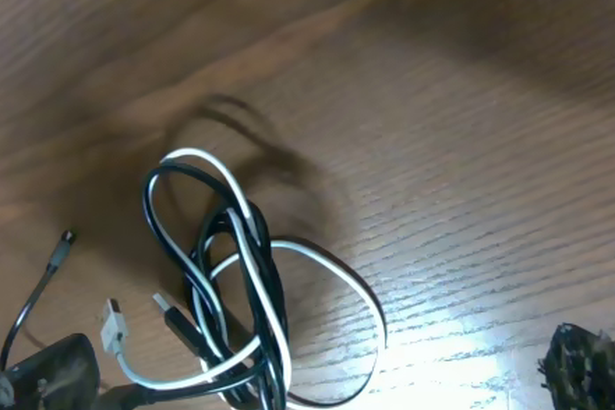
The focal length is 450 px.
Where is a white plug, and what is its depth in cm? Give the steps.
Position in the image: (115, 331)
Endpoints: (114, 300), (114, 353)
Apparent span = 353 - 300 = 53 px
True span ~ 3.1 cm
Distance = focal length * true span / apparent span = 450 * 3.1 / 53 = 26.3 cm
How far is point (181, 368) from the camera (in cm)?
26.7
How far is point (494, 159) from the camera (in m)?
0.194
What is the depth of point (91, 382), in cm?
9.4
